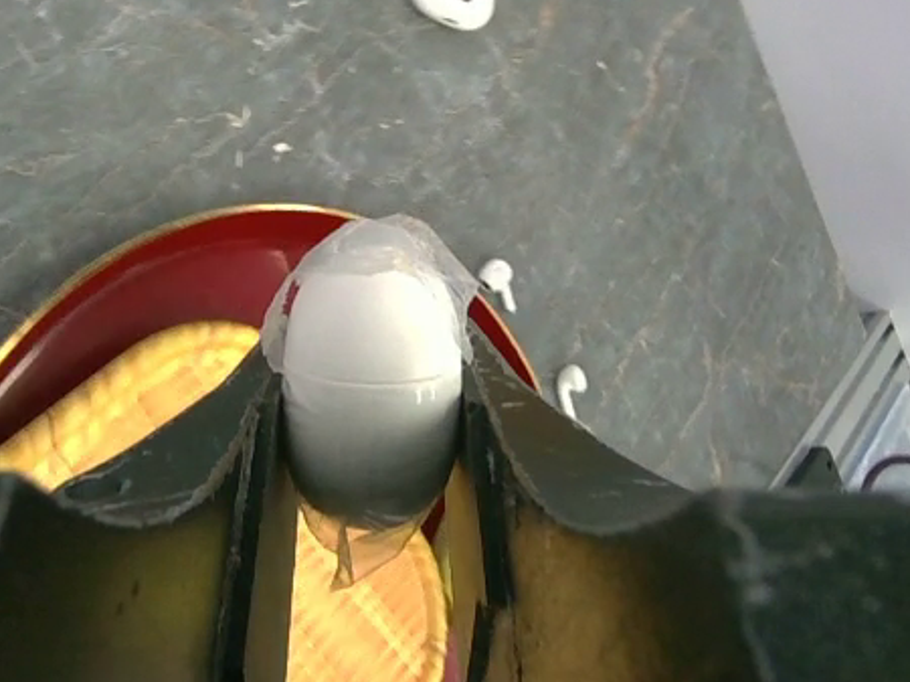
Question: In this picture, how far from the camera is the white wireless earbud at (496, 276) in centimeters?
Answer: 42.2 centimeters

